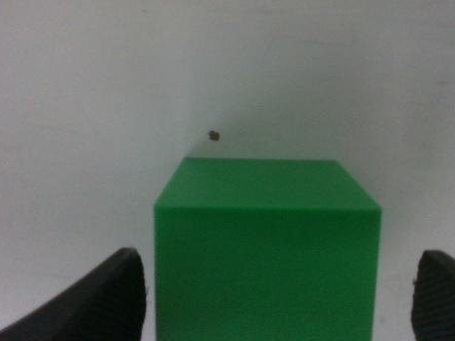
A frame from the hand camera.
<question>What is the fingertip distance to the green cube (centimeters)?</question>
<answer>around 2.4 centimetres</answer>
